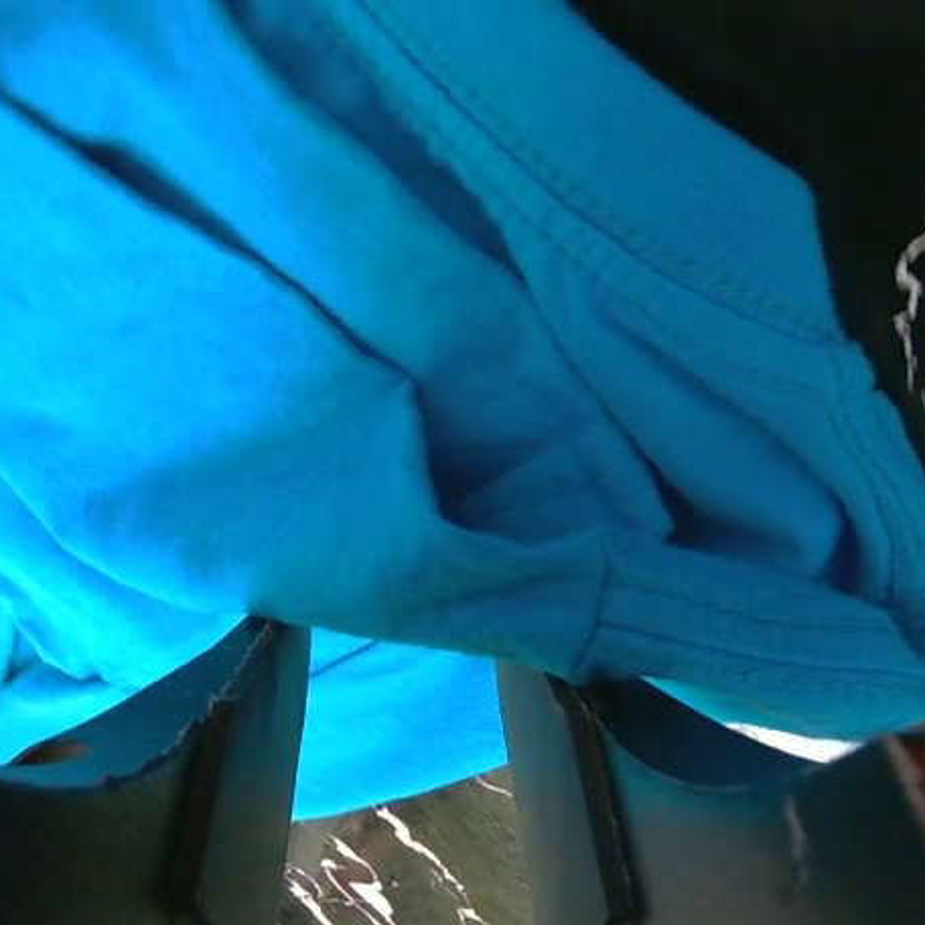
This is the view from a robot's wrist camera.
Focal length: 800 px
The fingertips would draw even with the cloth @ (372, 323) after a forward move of 0.5 in.
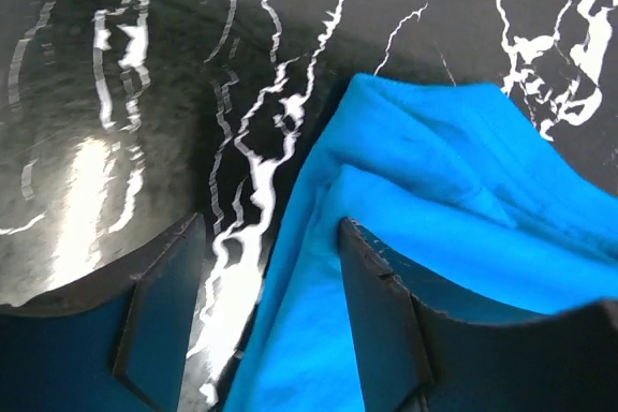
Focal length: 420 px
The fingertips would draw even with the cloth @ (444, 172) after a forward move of 1.0 in.
